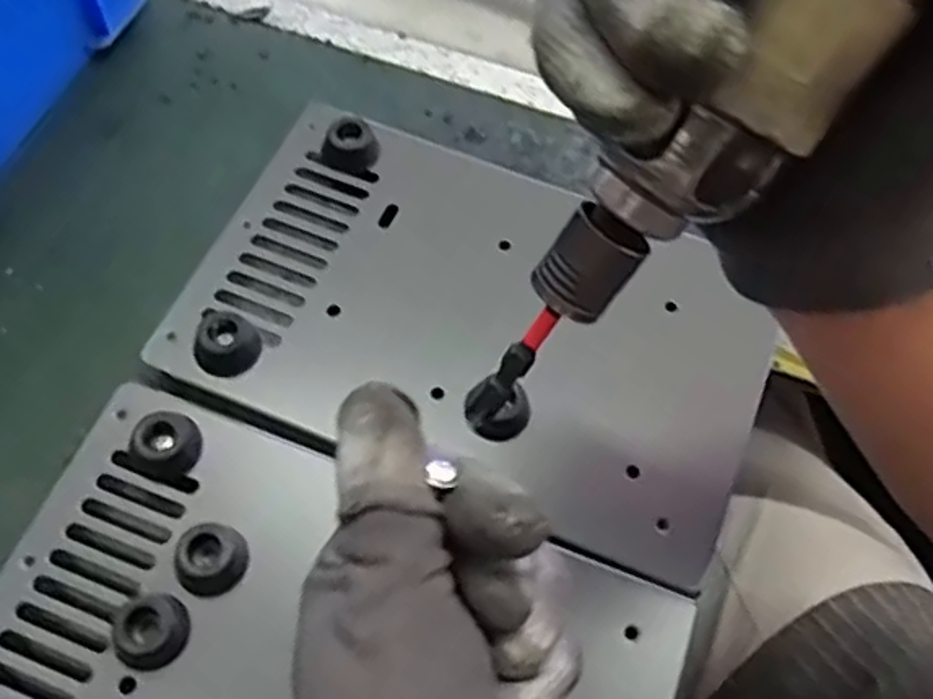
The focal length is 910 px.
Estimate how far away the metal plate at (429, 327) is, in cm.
37.2
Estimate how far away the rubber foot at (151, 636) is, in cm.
30.4
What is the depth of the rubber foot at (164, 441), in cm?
33.4
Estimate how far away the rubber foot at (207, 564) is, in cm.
31.5
